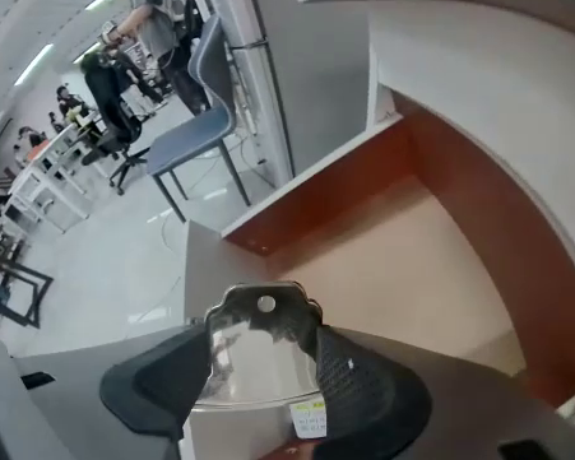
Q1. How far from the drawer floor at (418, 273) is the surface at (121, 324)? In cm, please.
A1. Roughly 122.6 cm.

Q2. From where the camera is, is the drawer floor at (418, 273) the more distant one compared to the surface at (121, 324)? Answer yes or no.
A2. No.

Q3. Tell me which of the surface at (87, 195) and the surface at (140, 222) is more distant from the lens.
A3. The surface at (87, 195).

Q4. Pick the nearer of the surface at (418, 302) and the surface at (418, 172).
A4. The surface at (418, 302).

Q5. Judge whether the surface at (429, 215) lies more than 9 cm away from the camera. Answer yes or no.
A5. Yes.

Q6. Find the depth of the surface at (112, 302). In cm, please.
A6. Roughly 79.8 cm.

